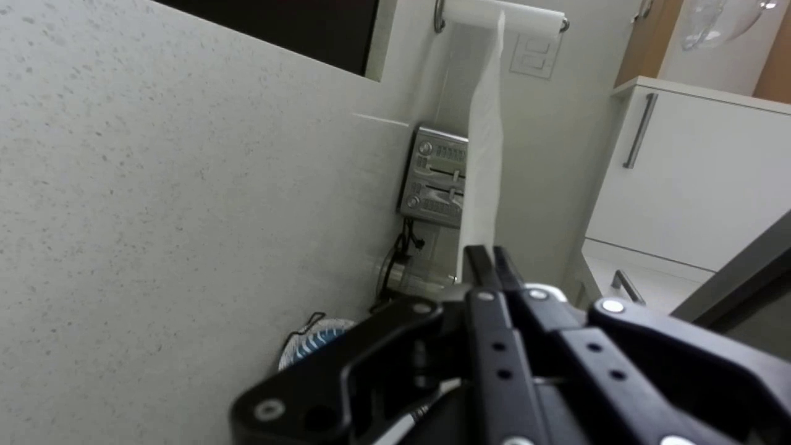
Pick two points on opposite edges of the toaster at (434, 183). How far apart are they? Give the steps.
Actual span: about 23.9 cm
Endpoints: (427, 221), (445, 132)
Apparent span = sqrt((445 - 427)^2 + (221 - 132)^2) = 91 px
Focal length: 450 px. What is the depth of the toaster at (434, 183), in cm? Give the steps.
Distance = focal length * actual span / apparent span = 450 * 23.9 / 91 = 118.2 cm
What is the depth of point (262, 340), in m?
0.660
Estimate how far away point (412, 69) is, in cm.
102.1
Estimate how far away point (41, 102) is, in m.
0.269
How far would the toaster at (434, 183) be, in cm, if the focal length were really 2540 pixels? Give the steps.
Distance = focal length * actual span / apparent span = 2540 * 23.9 / 91 = 667.1 cm
